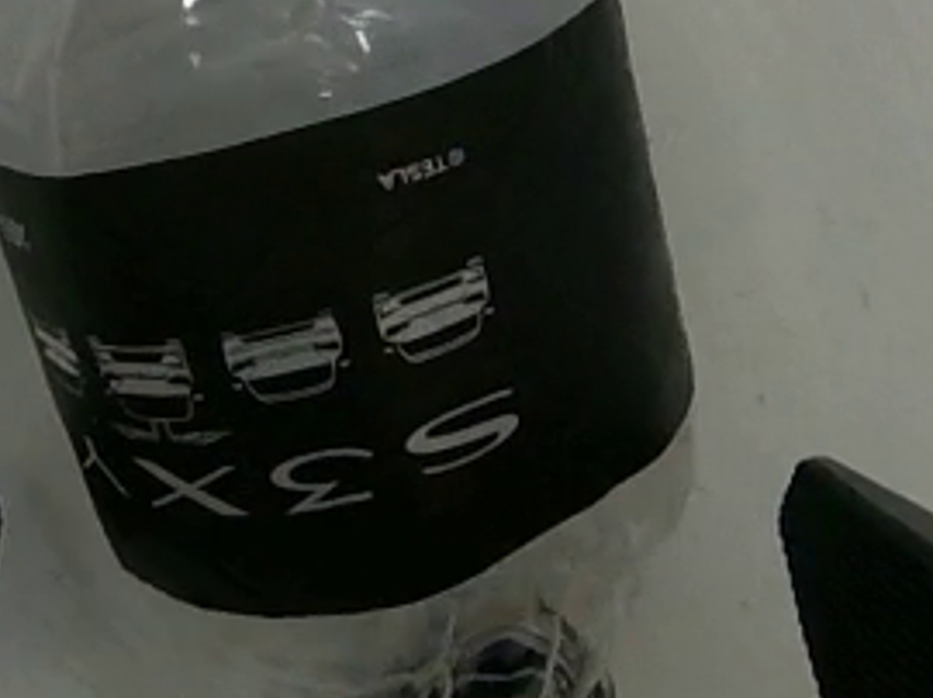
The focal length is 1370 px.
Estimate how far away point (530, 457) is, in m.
0.116
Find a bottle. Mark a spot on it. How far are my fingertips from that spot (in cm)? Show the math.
Where the fingertips would meet: at (388, 451), depth ≈ 14.9 cm
Bottle: at (309, 153), depth ≈ 10.1 cm
Ahead = object depth - fingertip depth = 10.1 - 14.9 = -4.8 cm
Right of the fingertips ≈ -0.5 cm
Down from the fingertips ≈ -2.8 cm
Total distance = sqrt(ahead^2 + right^2 + down^2) = sqrt((-4.8)^2 + (-0.5)^2 + (-2.8)^2) = 5.6 cm
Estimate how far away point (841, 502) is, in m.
0.129
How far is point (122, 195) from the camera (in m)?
0.103
